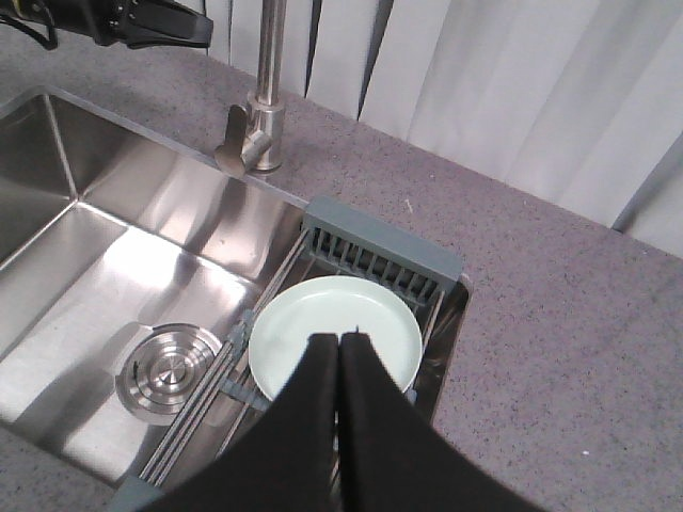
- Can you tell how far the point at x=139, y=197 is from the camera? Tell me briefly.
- Relative to the camera, the point at x=139, y=197 sits at a depth of 74.2 cm.
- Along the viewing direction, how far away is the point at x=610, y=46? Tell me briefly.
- The point at x=610, y=46 sits 54.3 cm from the camera.
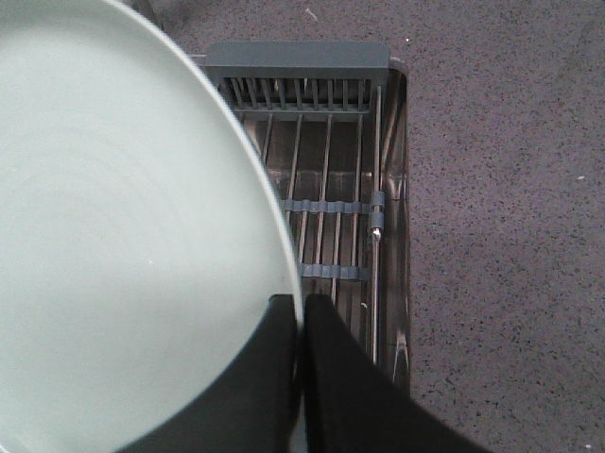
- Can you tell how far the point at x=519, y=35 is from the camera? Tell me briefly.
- Relative to the camera, the point at x=519, y=35 sits at a depth of 47.4 cm.
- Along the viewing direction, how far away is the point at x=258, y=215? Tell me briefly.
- The point at x=258, y=215 sits 13.8 cm from the camera.
